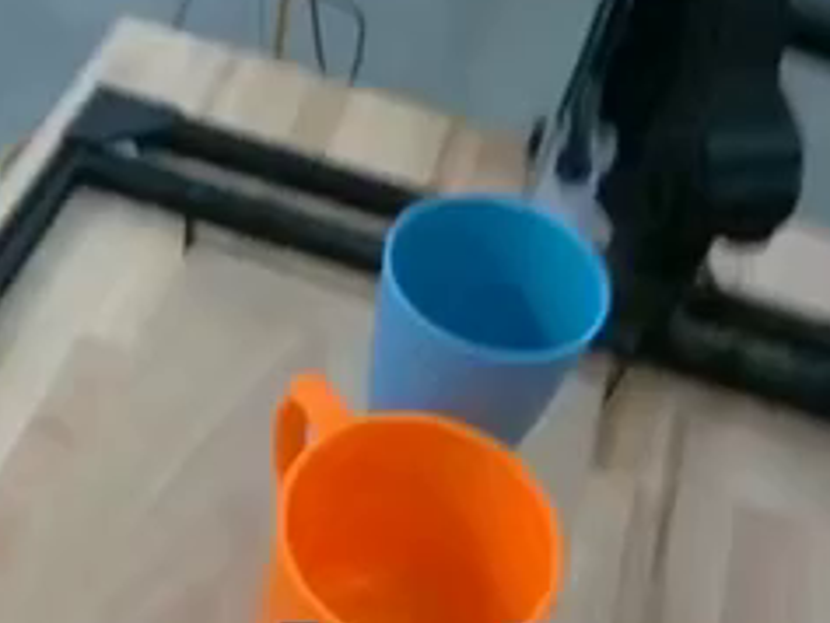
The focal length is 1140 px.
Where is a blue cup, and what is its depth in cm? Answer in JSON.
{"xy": [492, 316], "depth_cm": 43.7}
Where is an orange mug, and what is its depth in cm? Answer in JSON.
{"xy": [411, 575], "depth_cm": 49.8}
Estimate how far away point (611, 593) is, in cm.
61.0
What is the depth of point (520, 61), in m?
2.18
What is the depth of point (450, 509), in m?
0.47
